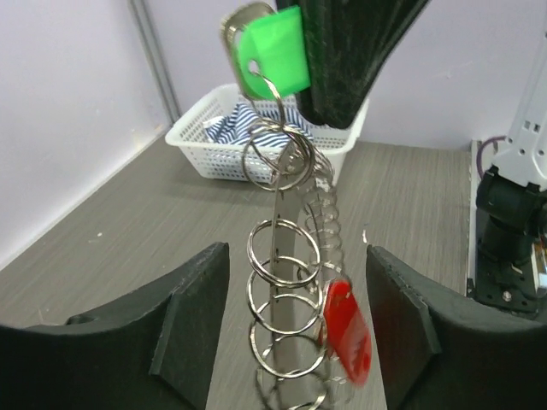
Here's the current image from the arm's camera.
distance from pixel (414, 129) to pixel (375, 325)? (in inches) 28.4 in.
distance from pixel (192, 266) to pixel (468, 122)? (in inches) 29.5 in.
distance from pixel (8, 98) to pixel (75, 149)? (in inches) 5.7 in.
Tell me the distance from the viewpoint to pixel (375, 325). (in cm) 12.4 cm.
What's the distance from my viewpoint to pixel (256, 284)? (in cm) 52.9 cm.
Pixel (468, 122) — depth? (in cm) 71.1 cm.
